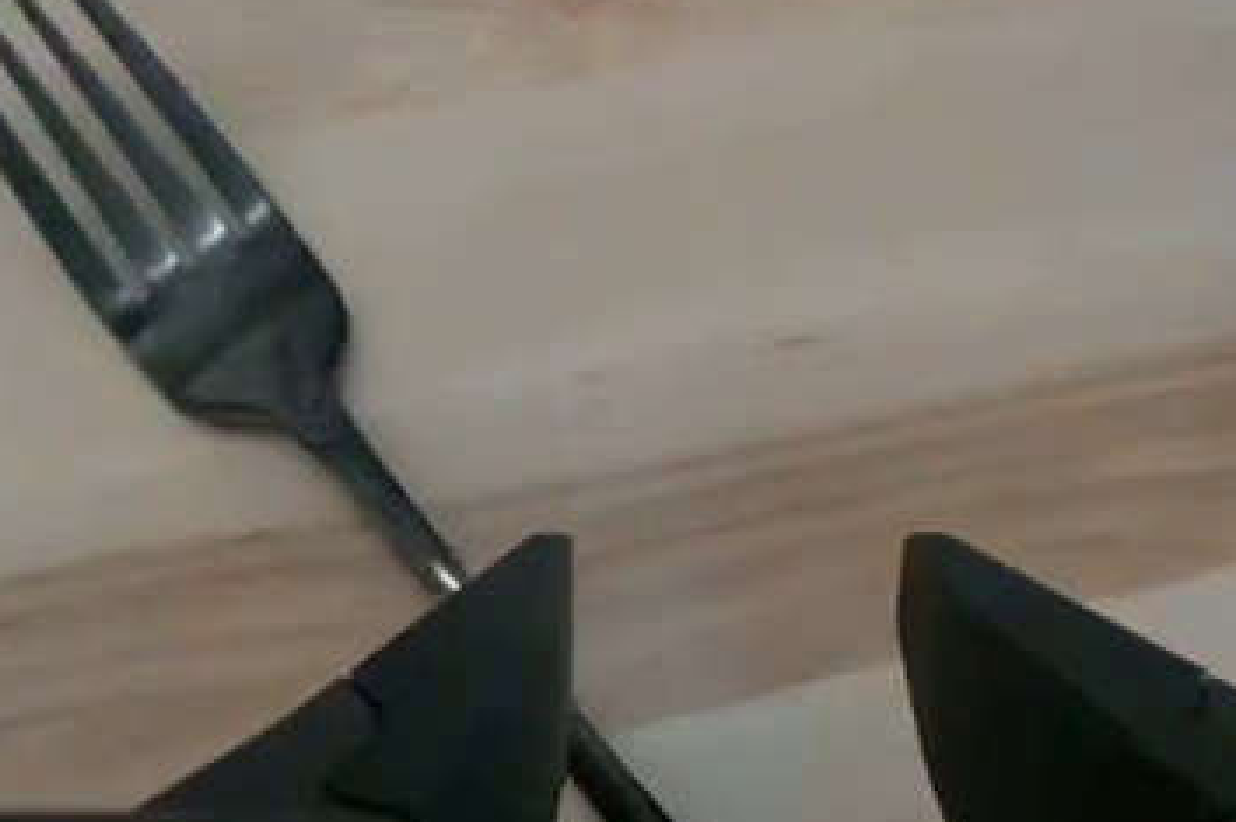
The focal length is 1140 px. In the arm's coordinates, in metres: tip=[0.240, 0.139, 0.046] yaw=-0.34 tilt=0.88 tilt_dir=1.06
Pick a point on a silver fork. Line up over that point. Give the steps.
Silver fork: at (201, 278)
Spot straight below the gripper: (682, 669)
Offset right in the picture ≈ -0.062 m
Offset up in the picture ≈ 0.047 m
Picture right, in the arm's axes = (cos(yaw), sin(yaw)) = (cos(-0.34), sin(-0.34)) = (0.943, -0.333)
Picture up, in the arm's axes = (-sin(yaw), cos(yaw)) = (0.333, 0.943)
Move = offset right · picture right + offset up · picture up = -0.062 · (0.943, -0.333) + 0.047 · (0.333, 0.943) = (-0.043, 0.065) m
Target = tip + move = (0.240, 0.139) + (-0.043, 0.065) = (0.197, 0.204) m
Distance to move = √((-0.043)² + 0.065²) = 0.078 m
Already lined up (within 0.02 m)? 0.078 ≥ 0.02, so no
